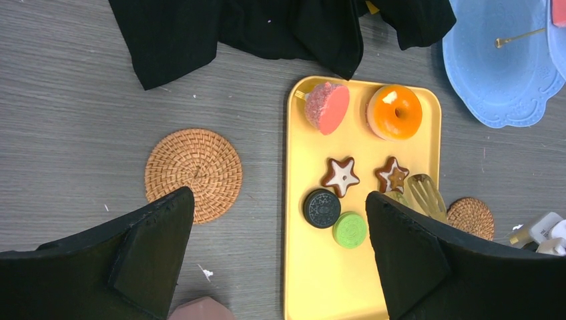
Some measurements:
[request] After turning the picture upside down, would the pink sweet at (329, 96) end up nearer the top edge than the star cookie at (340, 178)?
(1) yes
(2) no
[reply] (2)
[request] If the pink sweet were moved farther out on its current side of the gripper, which way would it go in the image, right or left?
(1) right
(2) left
[reply] (1)
